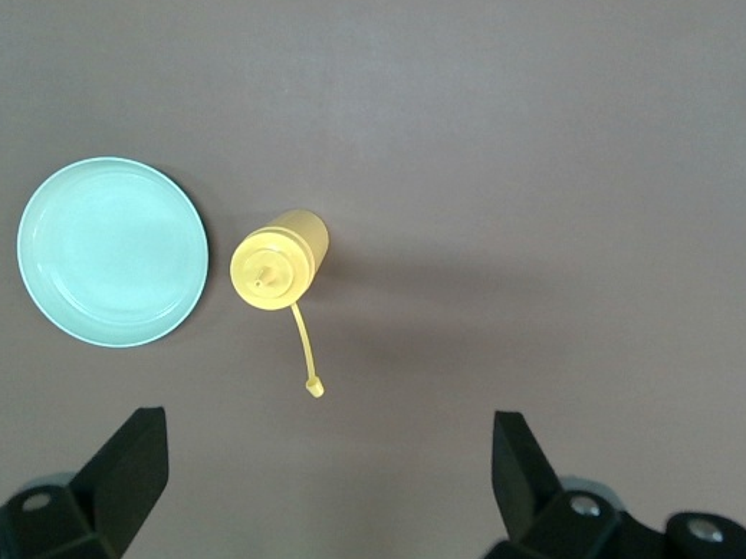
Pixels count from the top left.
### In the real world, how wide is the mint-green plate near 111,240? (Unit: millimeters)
196

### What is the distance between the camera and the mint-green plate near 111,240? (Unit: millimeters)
585

